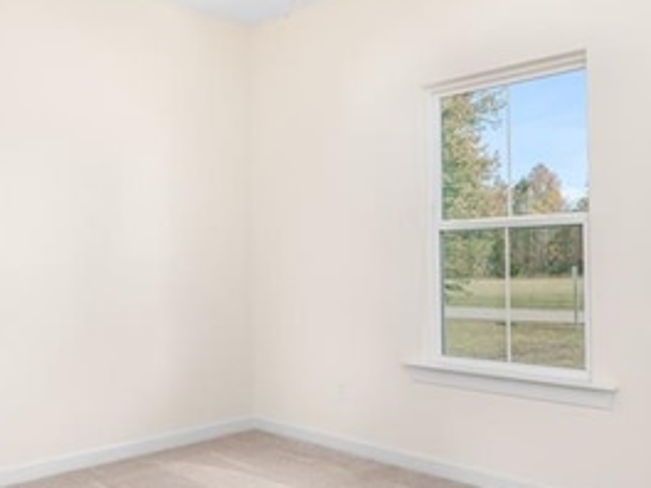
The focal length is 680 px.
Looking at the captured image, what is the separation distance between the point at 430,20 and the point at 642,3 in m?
1.12

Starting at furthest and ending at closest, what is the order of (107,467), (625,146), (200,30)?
(200,30) → (107,467) → (625,146)

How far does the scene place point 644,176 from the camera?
10.3 feet

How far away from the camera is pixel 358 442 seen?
4.17 meters

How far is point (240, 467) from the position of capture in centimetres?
390

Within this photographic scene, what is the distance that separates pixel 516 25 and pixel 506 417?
1.99 m

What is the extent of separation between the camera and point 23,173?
3.64 m

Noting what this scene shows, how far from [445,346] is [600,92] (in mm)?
1560

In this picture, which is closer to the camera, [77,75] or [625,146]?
[625,146]

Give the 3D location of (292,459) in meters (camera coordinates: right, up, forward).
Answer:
(-0.21, -1.30, 4.07)

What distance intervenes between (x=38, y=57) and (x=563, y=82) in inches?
110

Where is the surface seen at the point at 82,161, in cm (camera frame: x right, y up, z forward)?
(-144, 48, 392)

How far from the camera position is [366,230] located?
4197 mm

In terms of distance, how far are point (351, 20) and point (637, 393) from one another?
2.64 metres

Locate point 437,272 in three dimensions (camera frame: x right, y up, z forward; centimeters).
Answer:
(62, -17, 394)

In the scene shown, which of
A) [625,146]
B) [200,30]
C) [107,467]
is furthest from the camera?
[200,30]

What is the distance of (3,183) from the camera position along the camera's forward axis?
3.56 m

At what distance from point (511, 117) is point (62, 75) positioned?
251 centimetres

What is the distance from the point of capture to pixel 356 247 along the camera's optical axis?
4.25 metres

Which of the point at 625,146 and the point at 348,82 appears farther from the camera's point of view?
the point at 348,82

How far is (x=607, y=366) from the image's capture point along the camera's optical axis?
3.22 m

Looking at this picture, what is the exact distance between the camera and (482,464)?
3.62 m

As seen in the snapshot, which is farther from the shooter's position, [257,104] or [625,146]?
[257,104]
